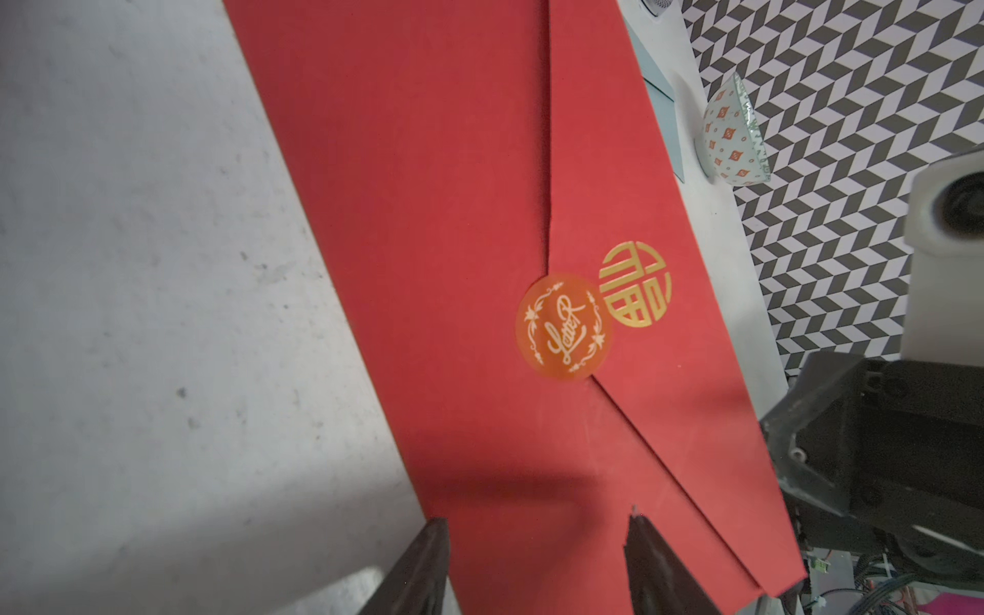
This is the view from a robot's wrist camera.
- open gripper how much for the round orange seal at 561,319? A rough figure will do. Write numbers in words.
- Three centimetres.
